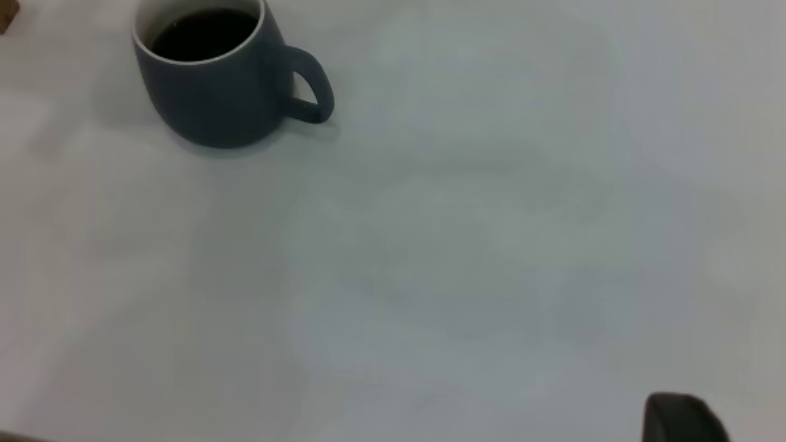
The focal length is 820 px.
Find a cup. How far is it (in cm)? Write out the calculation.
Position in the image: (218, 69)
Edge pixels: (142, 80), (282, 38)
Span in pixels = √((282 - 142)² + (80 - 38)²) = 146 px
Real span ≈ 9.3 cm
Distance from the camera = focal length × real span / span in pixels = 820 × 9.3 / 146 = 52.2 cm
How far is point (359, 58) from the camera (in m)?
0.611
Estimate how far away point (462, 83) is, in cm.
60.2
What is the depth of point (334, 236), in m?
0.535
